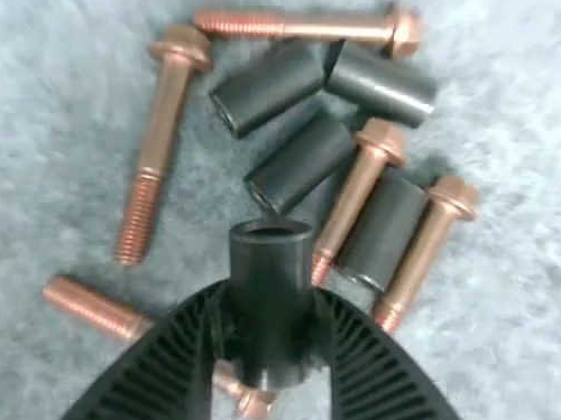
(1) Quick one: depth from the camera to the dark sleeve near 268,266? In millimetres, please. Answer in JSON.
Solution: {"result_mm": 114}
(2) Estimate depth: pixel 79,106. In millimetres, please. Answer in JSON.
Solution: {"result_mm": 158}
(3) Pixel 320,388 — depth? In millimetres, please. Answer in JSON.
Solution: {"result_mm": 154}
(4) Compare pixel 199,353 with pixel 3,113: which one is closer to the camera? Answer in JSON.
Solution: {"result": "pixel 199,353"}
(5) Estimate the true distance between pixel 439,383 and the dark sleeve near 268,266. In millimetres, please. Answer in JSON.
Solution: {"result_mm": 80}
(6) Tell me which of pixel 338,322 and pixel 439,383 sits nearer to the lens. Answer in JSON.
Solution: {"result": "pixel 338,322"}
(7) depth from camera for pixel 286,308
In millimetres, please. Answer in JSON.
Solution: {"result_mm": 117}
